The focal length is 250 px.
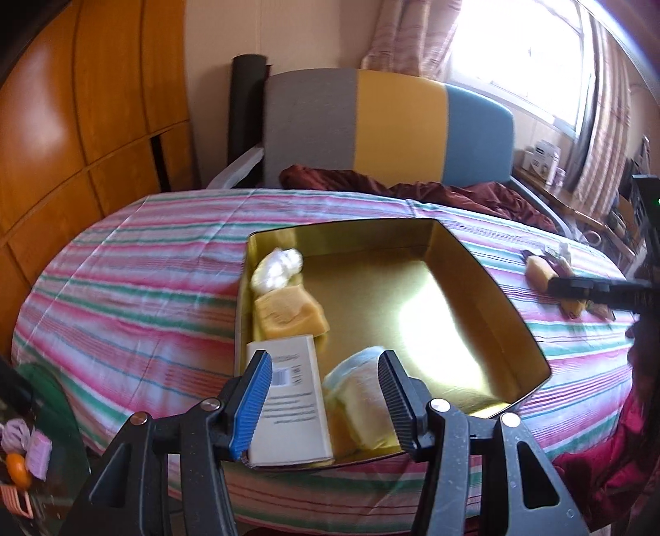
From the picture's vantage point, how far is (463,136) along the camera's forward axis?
0.807 metres

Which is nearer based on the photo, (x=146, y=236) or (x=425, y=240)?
(x=425, y=240)

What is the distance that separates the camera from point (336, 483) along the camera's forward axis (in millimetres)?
156

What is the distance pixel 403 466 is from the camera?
0.529 feet

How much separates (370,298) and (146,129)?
114.4 centimetres

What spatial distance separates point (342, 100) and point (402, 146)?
1.000 feet

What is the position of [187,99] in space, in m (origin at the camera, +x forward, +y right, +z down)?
(0.929, -0.735, -1.004)

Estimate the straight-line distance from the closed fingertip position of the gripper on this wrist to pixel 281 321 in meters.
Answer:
0.106

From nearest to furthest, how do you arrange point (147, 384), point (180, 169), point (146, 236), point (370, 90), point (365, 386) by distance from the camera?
point (365, 386)
point (147, 384)
point (146, 236)
point (370, 90)
point (180, 169)

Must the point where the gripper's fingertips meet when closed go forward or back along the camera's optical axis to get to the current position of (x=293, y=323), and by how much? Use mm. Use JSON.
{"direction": "forward", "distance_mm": 97}

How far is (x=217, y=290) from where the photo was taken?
310 millimetres

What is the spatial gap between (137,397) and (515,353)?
0.406m

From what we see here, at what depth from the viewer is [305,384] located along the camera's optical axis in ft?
0.536

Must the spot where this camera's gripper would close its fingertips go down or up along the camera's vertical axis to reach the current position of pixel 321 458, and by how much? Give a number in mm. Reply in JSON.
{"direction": "down", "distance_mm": 67}

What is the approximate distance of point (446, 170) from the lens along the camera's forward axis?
0.895 metres

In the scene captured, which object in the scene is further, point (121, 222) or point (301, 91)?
point (301, 91)

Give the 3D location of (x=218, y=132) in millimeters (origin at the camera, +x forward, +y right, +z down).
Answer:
(1098, -573, -837)

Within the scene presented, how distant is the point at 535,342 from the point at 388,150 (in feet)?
3.030

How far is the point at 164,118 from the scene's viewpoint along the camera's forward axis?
807mm

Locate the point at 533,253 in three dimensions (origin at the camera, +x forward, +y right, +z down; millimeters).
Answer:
(404, 452, -73)

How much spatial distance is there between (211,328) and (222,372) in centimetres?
6.1

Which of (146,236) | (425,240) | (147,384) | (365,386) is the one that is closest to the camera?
(365,386)

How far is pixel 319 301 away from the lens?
0.971 feet

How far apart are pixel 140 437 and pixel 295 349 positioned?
138 millimetres

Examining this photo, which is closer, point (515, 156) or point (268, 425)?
point (268, 425)

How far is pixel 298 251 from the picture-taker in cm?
34.7

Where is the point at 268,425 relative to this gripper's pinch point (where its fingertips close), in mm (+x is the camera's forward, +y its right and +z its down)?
(11, -36, 54)
